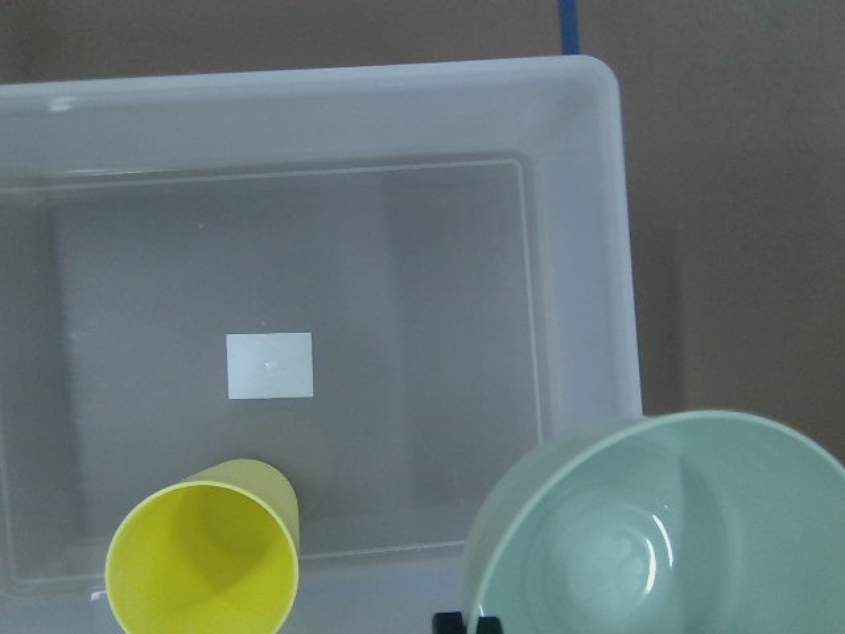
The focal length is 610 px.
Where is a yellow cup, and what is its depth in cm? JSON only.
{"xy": [205, 562], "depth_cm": 29.2}
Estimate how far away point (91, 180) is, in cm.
31.7
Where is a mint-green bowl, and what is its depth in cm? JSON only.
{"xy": [660, 530], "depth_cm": 20.9}
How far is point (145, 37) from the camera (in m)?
0.32
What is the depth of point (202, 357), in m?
0.32
